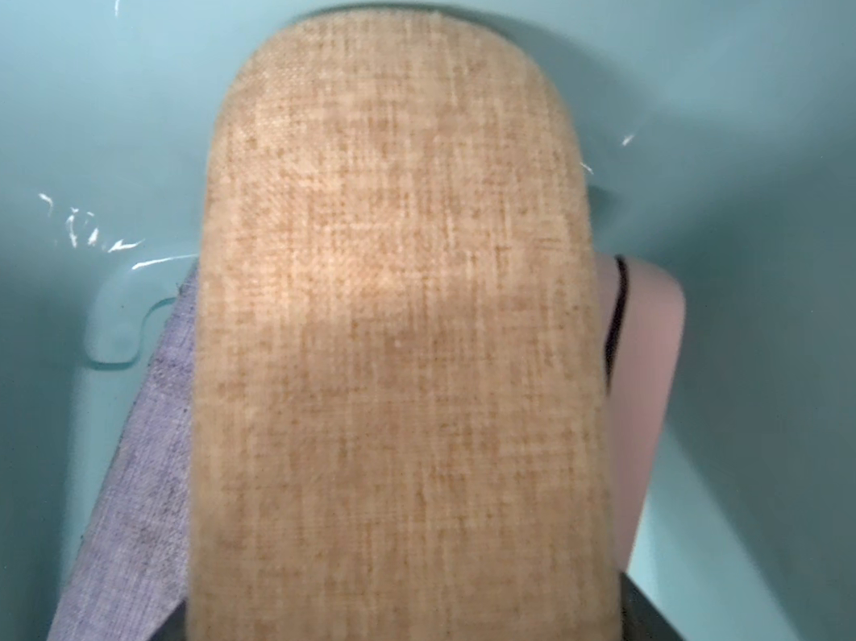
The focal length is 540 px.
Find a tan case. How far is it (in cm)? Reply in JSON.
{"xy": [398, 332], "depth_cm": 7.4}
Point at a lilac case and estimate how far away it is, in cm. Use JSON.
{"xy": [148, 449], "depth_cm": 14.4}
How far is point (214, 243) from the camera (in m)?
0.075
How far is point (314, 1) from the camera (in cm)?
7.9
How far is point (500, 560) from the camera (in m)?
0.072
